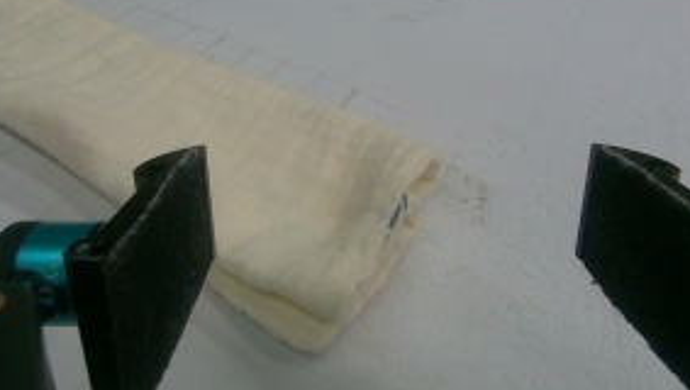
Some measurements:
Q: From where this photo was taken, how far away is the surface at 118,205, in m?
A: About 0.191 m from the camera.
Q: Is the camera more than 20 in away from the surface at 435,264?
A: no
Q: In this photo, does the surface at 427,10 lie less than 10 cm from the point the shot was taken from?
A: no
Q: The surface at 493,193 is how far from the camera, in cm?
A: The camera is 20.2 cm from the surface at 493,193.
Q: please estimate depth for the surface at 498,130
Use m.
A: The surface at 498,130 sits about 0.225 m away.
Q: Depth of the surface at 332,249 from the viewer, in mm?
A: 157 mm or so.
